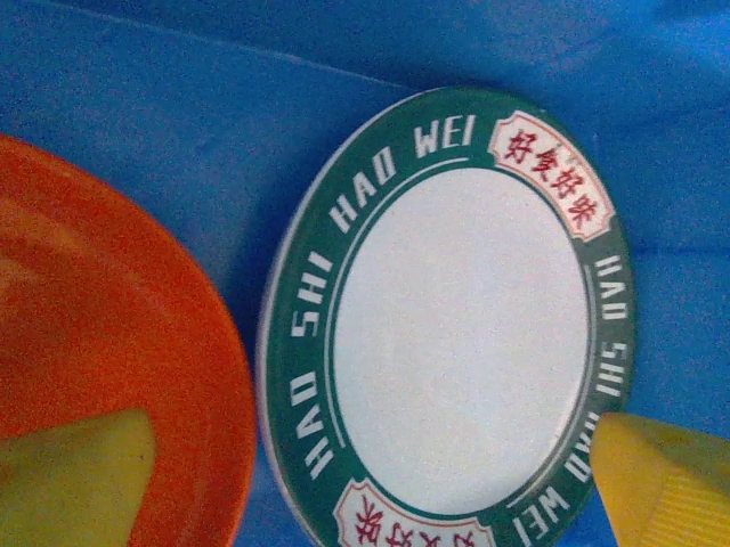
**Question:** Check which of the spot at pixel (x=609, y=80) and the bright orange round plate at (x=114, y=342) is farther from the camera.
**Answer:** The spot at pixel (x=609, y=80)

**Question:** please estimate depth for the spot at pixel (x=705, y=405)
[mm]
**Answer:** 184 mm

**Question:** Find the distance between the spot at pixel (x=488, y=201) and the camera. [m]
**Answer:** 0.173 m

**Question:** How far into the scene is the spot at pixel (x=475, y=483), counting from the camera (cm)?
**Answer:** 17.3 cm

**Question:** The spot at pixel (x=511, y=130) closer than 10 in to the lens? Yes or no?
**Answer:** Yes

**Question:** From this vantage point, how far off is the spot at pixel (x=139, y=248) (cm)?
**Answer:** 10.6 cm

